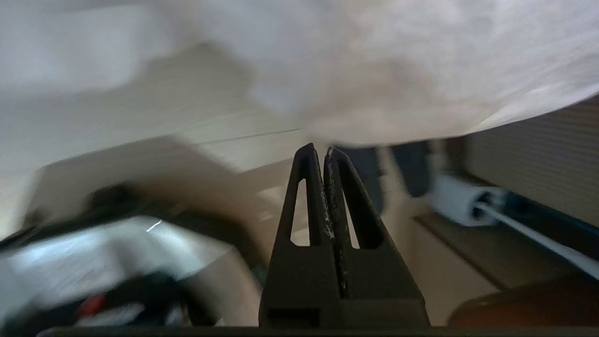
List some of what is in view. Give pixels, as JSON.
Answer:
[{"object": "hanging duvet", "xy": [398, 65]}]

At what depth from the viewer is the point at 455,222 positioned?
2.757 feet

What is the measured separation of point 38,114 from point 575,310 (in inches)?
41.01

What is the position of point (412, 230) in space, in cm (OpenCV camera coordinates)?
(33.7, 18.8, 92.0)

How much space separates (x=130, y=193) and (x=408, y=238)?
0.779 metres

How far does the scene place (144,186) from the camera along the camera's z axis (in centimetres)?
67.9

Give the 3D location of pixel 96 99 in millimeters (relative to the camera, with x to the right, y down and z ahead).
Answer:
(-406, -139, 593)

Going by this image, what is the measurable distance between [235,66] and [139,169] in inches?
12.18

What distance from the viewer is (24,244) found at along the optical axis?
43.5cm

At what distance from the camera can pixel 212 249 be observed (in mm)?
498

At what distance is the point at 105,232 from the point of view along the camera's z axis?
44.4 cm

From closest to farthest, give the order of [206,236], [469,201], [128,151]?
1. [206,236]
2. [128,151]
3. [469,201]

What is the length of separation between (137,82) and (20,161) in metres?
0.284

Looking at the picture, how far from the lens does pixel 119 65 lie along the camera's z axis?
58.0 cm

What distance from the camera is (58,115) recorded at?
58.8cm

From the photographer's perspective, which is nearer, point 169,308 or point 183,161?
point 169,308

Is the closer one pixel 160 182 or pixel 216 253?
pixel 216 253

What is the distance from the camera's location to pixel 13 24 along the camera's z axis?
0.524 m
